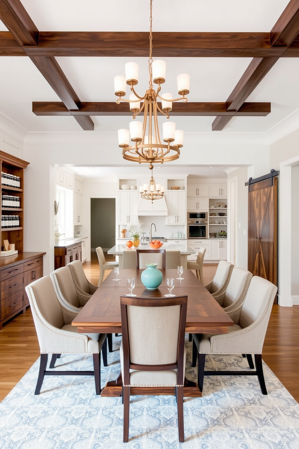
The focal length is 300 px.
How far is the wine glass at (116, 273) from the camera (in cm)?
293.4
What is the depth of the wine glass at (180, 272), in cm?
304.5
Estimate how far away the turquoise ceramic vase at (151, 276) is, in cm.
255.7
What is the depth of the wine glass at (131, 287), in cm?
224.2
